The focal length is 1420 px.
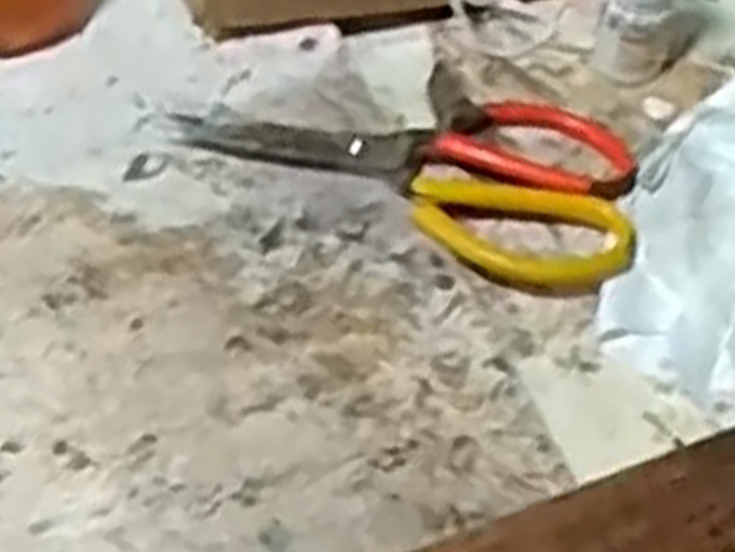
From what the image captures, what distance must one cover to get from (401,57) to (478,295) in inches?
6.04

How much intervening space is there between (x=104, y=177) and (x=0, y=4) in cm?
10.6

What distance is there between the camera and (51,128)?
630 millimetres

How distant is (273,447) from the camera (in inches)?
20.68

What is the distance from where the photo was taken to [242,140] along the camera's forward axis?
0.62m

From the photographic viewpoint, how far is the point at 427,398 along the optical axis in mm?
542

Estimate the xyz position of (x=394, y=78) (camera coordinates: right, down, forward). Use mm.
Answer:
(13, -94, 676)

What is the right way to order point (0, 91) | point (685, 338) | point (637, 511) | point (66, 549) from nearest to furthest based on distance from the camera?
point (637, 511)
point (66, 549)
point (685, 338)
point (0, 91)

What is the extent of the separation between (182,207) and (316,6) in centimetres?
13.1

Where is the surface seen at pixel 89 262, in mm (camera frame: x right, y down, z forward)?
(-113, -5, 583)

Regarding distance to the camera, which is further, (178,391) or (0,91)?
(0,91)

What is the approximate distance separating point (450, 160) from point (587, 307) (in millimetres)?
97

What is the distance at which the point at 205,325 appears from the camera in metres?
0.56

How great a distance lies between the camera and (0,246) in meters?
0.59

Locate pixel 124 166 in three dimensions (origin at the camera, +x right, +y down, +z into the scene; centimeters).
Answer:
(-10.4, -4.7, 61.5)

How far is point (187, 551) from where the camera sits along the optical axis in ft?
1.64

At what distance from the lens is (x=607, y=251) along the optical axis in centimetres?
59.1

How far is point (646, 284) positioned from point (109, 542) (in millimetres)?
240

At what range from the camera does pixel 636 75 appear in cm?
66.1

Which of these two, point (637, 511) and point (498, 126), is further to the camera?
point (498, 126)

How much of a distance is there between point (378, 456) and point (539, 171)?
174mm

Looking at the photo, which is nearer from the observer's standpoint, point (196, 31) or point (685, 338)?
point (685, 338)

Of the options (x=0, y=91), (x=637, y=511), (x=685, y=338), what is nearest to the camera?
(x=637, y=511)
